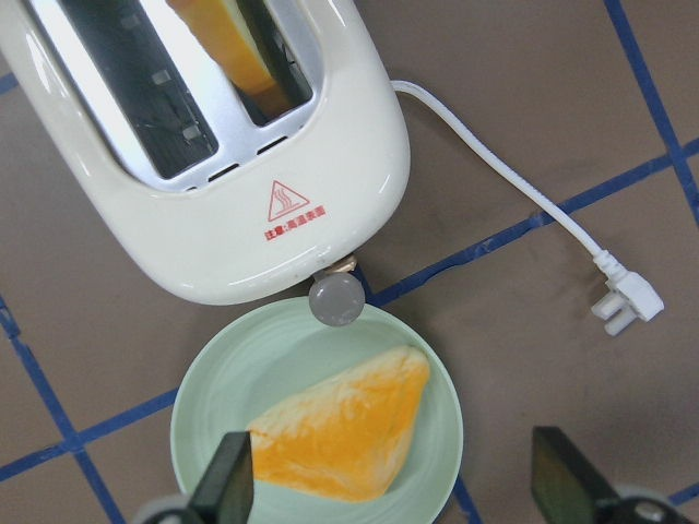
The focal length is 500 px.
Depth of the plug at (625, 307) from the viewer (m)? 0.351 meters
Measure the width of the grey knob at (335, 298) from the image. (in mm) 24 millimeters
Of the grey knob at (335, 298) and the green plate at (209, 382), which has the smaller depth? The grey knob
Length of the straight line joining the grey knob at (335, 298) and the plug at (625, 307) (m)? 0.238 meters
